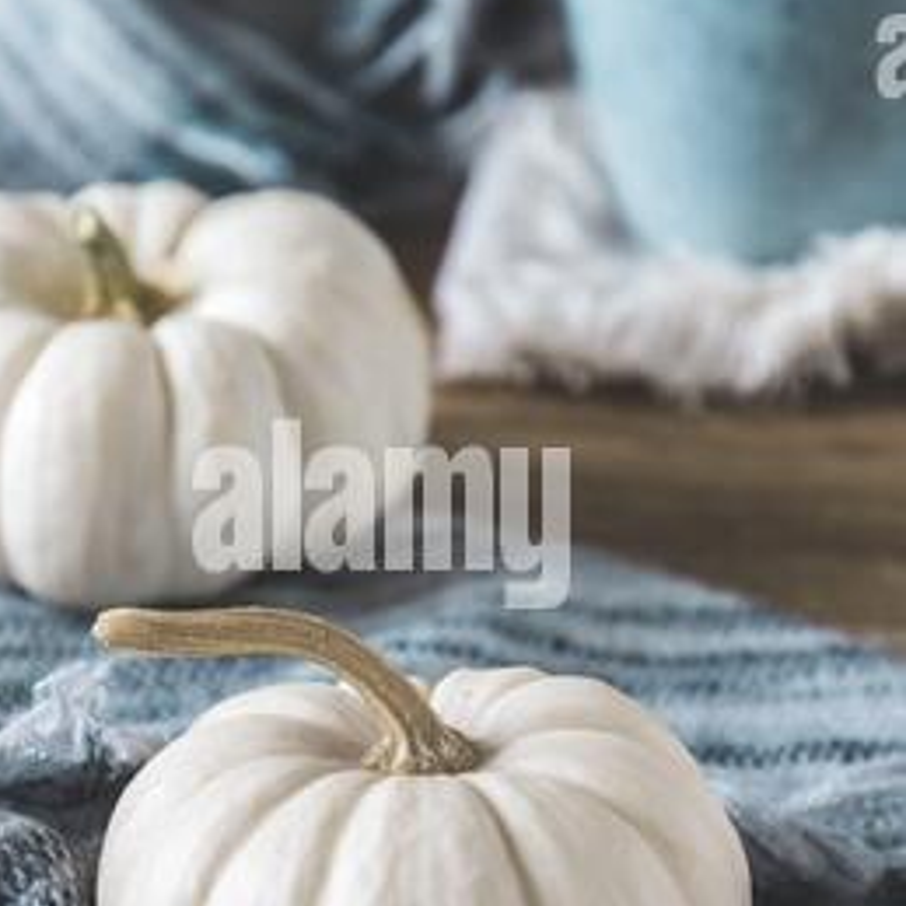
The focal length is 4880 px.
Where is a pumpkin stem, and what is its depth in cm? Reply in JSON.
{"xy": [320, 648], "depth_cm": 60.6}
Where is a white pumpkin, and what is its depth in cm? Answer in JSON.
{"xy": [414, 904], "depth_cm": 58.9}
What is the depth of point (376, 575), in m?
0.75
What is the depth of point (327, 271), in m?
0.74
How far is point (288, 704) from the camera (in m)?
0.63
